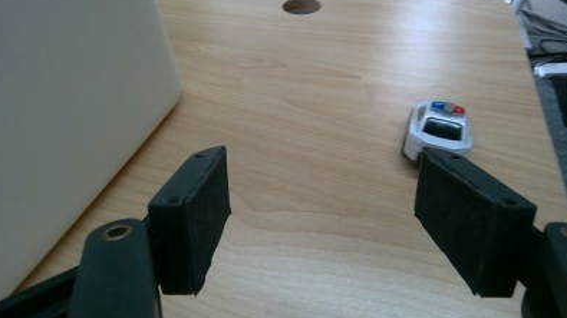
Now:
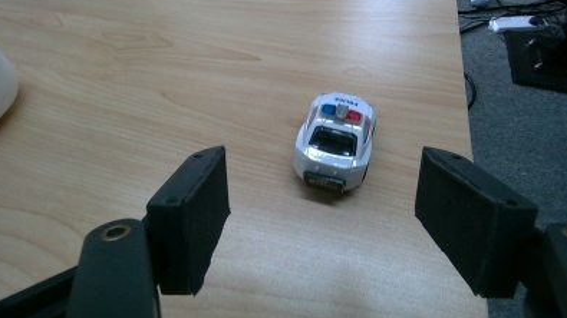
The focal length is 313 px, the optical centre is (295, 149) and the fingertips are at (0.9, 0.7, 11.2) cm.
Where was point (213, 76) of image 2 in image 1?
[323, 88]
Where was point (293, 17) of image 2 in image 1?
[381, 47]
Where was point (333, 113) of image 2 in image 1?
[442, 107]
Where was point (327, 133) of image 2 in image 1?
[438, 123]
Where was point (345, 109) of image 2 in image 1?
[451, 105]
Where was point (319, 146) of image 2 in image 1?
[431, 133]
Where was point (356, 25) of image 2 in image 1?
[435, 53]
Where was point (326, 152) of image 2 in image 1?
[438, 137]
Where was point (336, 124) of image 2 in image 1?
[444, 116]
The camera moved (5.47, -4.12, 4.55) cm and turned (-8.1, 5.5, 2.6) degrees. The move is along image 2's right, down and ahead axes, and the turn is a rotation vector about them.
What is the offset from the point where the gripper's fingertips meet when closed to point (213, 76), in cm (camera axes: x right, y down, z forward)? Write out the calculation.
Match in image 1: (323, 88)
Lens distortion: small
Without the rotation = (323, 88) rotated by (8.1, -5.5, -2.6) degrees = (289, 40)
Parallax in x = 289 - 213 = 76 px
Pixels from centre = 289 - 295 = -6 px
Depth = (focal length · move right - pixels from centre · move ahead) / parallax = (313 · 5.47 - (-6) · 4.55) / 76 = (1712.11 - (-27.3)) / 76 = 1739.41 / 76 = 22.9 cm
Right of the camera = (x - centre x) · depth / focal length = (213 - 295) · 22.9 / 313 = -6.0 cm
Down from the camera = (y - centre y) · depth / focal length = (76 - 149) · 22.9 / 313 = -5.3 cm
Offset = (right, down, depth) - fingertips = (-6.0, -5.3, 22.9) - (0.9, 0.7, 11.2) = (-6.9, -6.0, 11.7) cm
If I closed now, would that point be between the fingertips? no
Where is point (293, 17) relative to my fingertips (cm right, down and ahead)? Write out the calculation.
Match in image 1: (381, 47)
Lens distortion: small
Without the rotation = (381, 47) rotated by (8.1, -5.5, -2.6) degrees = (348, -5)
Parallax in x = 348 - 293 = 55 px
Pixels from centre = 348 - 295 = 53 px
Depth = (focal length · move right - pixels from centre · move ahead) / parallax = (313 · 5.47 - 53 · 4.55) / 55 = (1712.11 - 241.15) / 55 = 1470.96 / 55 = 26.7 cm
Right of the camera = (x - centre x) · depth / focal length = (293 - 295) · 26.7 / 313 = -0.2 cm
Down from the camera = (y - centre y) · depth / focal length = (17 - 149) · 26.7 / 313 = -11.3 cm
Offset = (right, down, depth) - fingertips = (-0.2, -11.3, 26.7) - (0.9, 0.7, 11.2) = (-1.1, -12.0, 15.5) cm
If I closed now, would that point be between the fingertips? no
